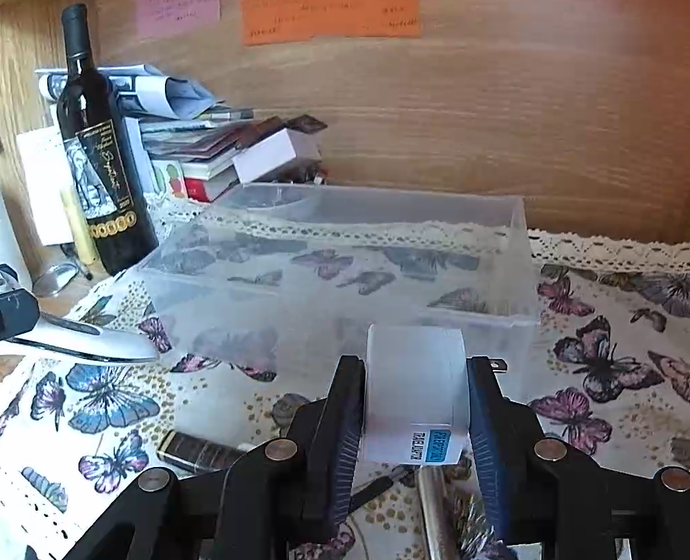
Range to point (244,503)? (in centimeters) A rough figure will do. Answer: About 7 cm.
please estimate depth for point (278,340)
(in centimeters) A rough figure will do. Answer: Looks like 26 cm.
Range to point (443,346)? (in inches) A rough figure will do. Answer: Estimated at 5 in.
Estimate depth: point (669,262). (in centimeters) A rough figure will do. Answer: 31 cm, roughly.
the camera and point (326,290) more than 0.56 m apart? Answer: No.
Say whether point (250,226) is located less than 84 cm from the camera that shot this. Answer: Yes.
